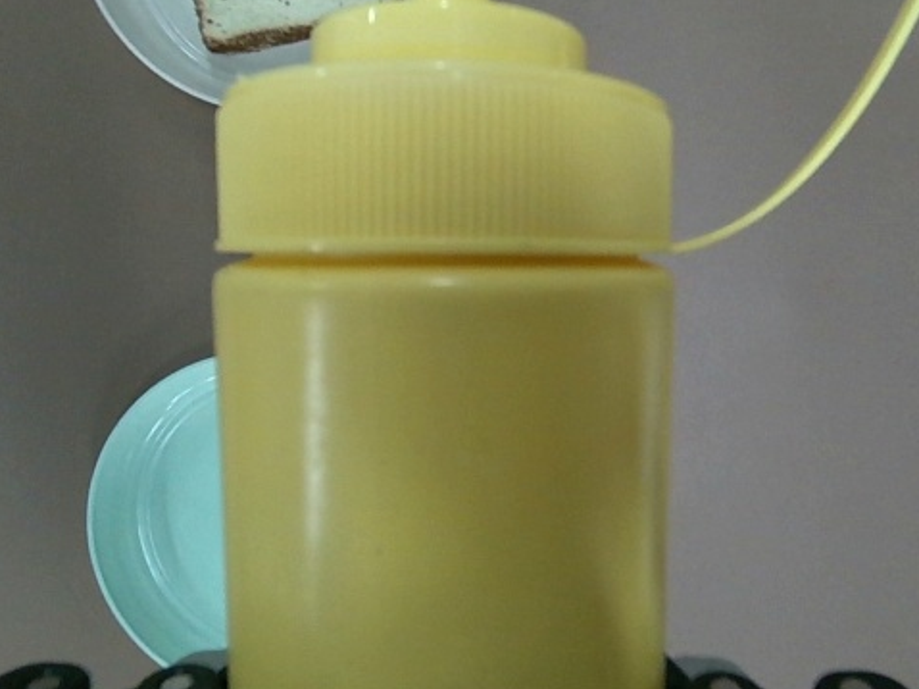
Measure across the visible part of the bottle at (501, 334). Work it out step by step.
Physical size ≈ 5.3 cm
Opposite edges: (216, 334), (670, 334)
Apparent size = 670 − 216 = 454 px
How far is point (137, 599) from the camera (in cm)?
41.7
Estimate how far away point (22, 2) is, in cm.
40.2
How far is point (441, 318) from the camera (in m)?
0.07
